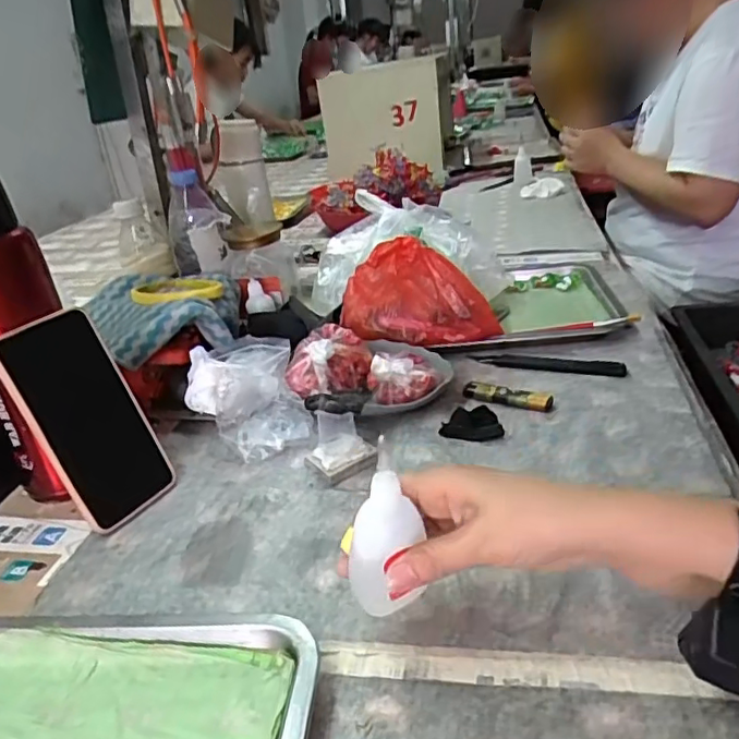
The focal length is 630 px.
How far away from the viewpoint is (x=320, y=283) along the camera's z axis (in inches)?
29.60

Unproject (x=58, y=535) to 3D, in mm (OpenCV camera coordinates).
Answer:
(-239, 128, 481)

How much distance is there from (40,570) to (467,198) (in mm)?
1037

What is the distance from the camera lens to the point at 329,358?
569 millimetres

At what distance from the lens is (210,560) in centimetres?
43.6

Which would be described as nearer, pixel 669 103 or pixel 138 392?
pixel 138 392

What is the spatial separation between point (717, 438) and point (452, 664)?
0.295m

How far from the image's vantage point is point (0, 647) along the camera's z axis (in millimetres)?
377

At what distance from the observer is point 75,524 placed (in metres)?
0.490

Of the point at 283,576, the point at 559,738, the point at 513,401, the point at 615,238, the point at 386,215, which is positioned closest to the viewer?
the point at 559,738

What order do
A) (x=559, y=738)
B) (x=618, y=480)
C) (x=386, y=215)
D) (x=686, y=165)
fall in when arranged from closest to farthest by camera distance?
(x=559, y=738) → (x=618, y=480) → (x=386, y=215) → (x=686, y=165)

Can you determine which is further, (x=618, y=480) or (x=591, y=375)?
(x=591, y=375)

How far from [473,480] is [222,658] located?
6.94 inches

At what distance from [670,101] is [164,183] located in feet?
2.686

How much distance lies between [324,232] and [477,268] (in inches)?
20.04

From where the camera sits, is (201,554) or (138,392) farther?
(138,392)

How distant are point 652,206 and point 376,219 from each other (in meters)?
0.568

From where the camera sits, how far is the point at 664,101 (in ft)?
3.461

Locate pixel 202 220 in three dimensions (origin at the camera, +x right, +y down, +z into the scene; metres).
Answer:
(-0.209, -0.186, 0.782)

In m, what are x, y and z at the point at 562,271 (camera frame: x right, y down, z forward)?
(0.244, -0.123, 0.789)

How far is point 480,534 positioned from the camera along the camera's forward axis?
1.022ft

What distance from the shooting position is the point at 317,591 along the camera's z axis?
40.0cm

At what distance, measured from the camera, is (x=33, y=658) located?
37.3 centimetres
